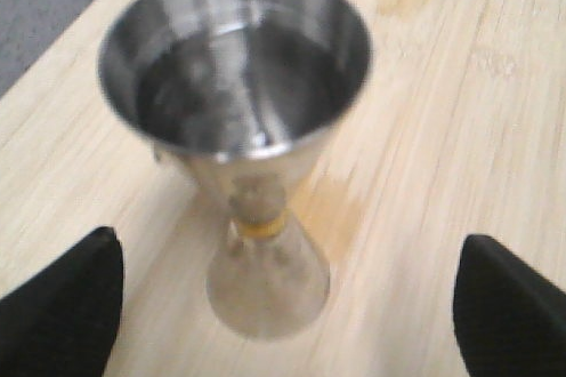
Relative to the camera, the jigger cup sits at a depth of 0.134m.
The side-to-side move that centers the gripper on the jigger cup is 0.013m left.
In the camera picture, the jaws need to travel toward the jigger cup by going up.
